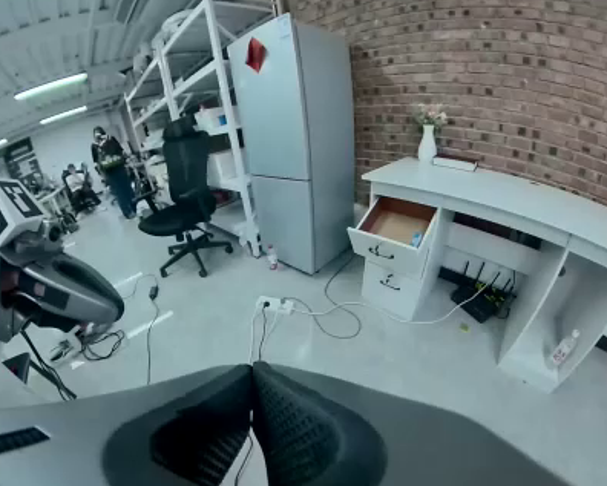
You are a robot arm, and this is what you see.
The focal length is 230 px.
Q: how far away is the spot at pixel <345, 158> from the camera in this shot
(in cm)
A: That's 165.1 centimetres.
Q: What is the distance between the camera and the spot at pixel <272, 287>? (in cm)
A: Its depth is about 169.2 centimetres.
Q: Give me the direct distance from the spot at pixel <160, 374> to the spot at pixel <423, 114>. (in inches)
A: Around 84.4 inches, point to point.
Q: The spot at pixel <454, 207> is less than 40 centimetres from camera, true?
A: no
